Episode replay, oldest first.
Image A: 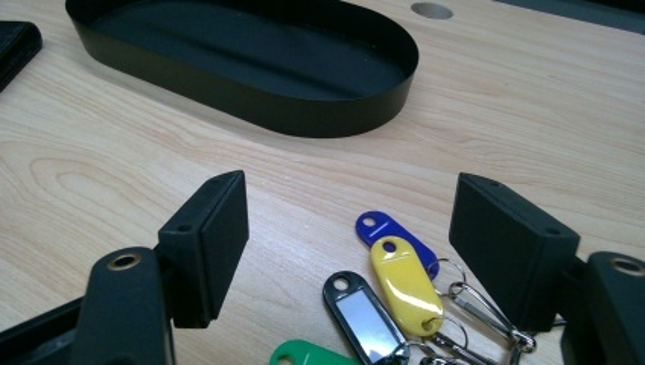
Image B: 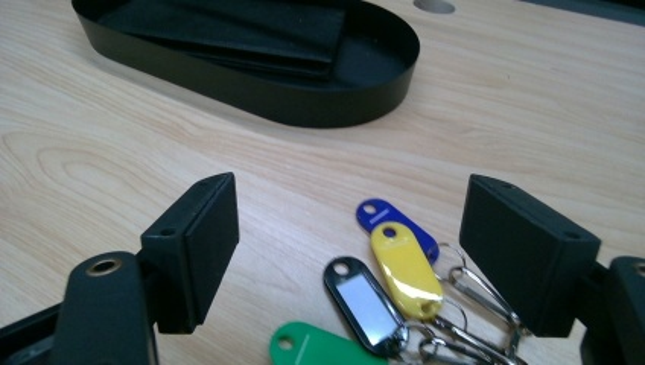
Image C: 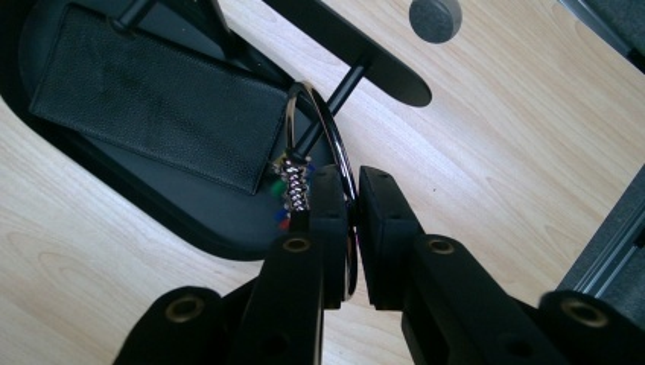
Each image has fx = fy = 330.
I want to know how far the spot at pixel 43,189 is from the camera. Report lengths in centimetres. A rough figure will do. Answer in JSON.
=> {"result_cm": 28}
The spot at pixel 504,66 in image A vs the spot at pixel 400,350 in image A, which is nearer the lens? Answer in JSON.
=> {"result": "spot at pixel 400,350 in image A"}
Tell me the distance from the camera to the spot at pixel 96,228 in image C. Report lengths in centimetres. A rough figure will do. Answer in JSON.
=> {"result_cm": 28}
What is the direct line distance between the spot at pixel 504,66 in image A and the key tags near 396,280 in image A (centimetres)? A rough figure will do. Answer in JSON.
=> {"result_cm": 26}
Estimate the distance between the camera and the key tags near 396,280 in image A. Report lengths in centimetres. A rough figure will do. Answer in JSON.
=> {"result_cm": 15}
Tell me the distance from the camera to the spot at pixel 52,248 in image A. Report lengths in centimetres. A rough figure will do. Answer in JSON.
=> {"result_cm": 15}
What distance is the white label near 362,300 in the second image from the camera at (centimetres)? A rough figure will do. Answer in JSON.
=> {"result_cm": 14}
